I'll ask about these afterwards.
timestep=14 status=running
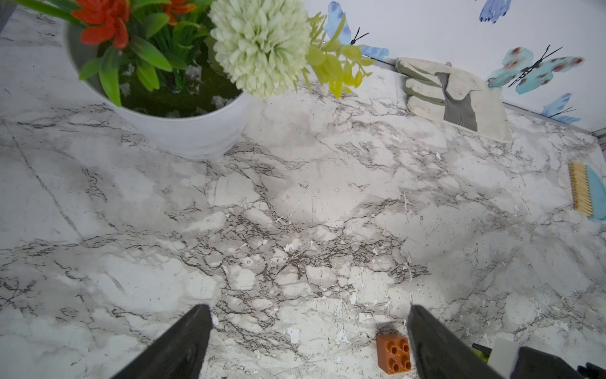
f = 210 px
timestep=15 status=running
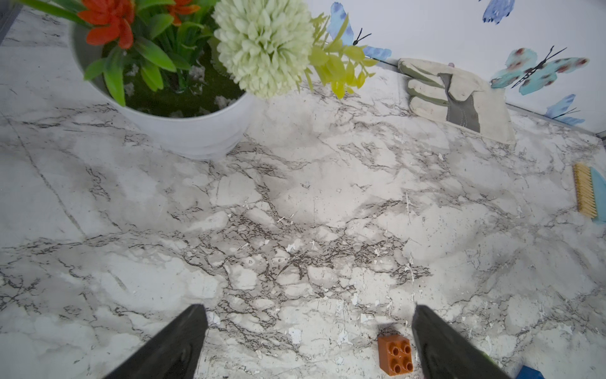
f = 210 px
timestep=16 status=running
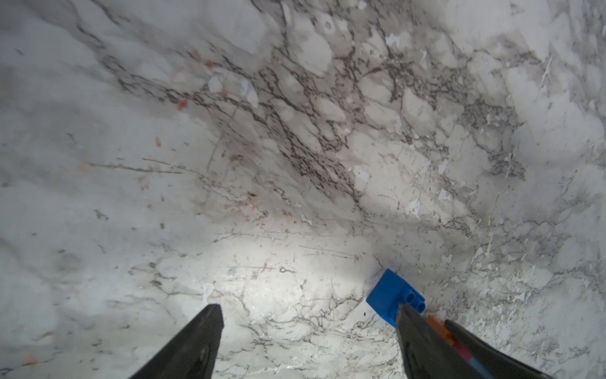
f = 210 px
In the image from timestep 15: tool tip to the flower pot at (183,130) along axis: 9.9 centimeters
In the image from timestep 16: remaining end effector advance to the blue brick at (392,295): 5.6 centimeters
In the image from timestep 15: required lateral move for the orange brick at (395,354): right
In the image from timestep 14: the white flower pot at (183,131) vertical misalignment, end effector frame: up by 5.5 centimeters
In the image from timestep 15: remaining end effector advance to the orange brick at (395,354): 7.6 centimeters
